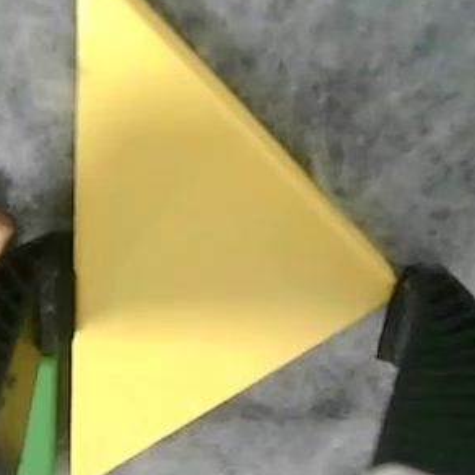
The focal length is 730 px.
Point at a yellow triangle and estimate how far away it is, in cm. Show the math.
Location: (217, 265)
Edges: (75, 218), (348, 222)
Size in pixels = sqrt((348 - 75)**2 + (222 - 218)**2) = 273 px
Physical size ~ 4.0 cm
Distance = focal length * physical size / size in pixels = 730 * 4.0 / 273 = 10.7 cm
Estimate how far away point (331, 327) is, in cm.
11.3
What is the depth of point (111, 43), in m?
0.094
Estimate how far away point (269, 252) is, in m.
0.107
